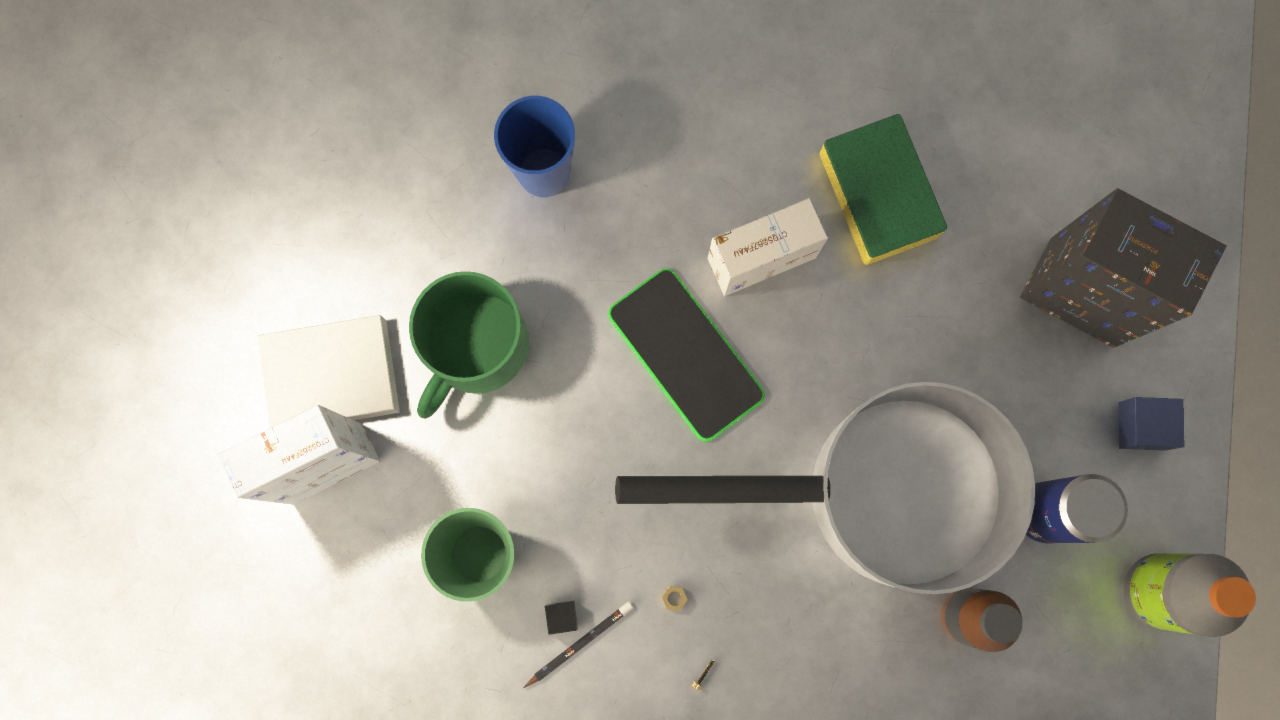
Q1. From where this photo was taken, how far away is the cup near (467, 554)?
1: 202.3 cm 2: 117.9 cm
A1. 2

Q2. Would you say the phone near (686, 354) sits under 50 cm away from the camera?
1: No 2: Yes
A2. 1

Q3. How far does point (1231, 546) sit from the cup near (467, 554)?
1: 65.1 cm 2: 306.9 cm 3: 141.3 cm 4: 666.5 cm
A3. 3

